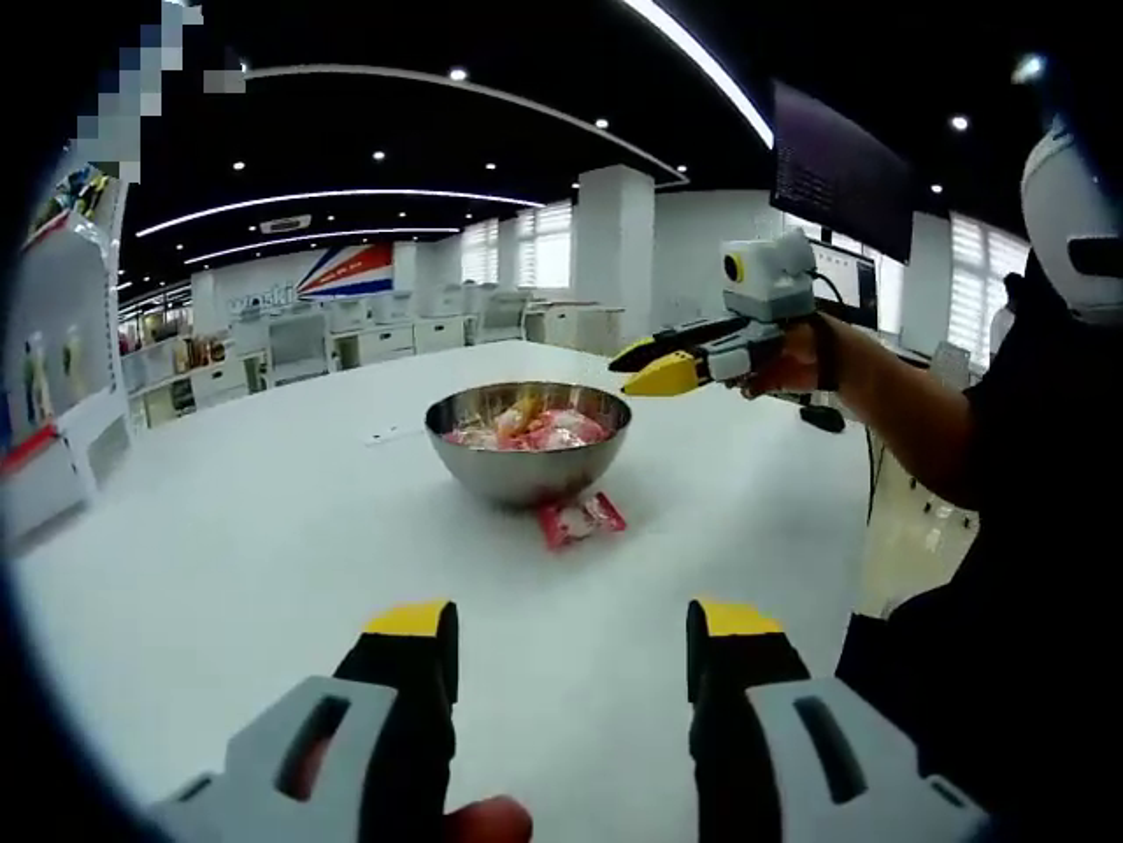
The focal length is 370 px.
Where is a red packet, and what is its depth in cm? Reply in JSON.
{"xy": [571, 522], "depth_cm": 30.9}
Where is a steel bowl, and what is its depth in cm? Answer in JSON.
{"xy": [513, 478], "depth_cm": 28.7}
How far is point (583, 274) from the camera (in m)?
4.395
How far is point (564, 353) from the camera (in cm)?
110.3
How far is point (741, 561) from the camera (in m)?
0.280
